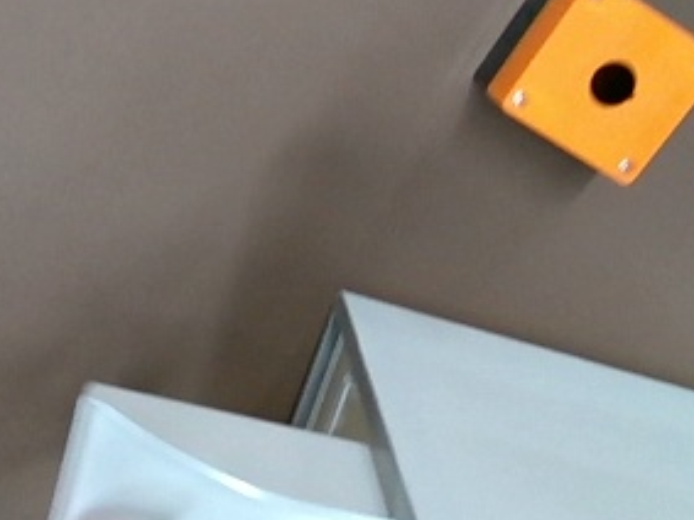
[INFO] measured depth of pixel [231, 128]: 50.7 centimetres
[INFO] Euclidean distance pixel [231, 128] to pixel [631, 312]: 25.6 centimetres
[INFO] pixel [342, 472]/pixel [221, 180] closer to camera: pixel [342, 472]
[INFO] est. distance pixel [491, 57] to pixel [221, 180]: 15.7 centimetres
[INFO] viewer distance to pixel [177, 87]: 49.5 centimetres
[INFO] depth at pixel [491, 57]: 50.6 centimetres
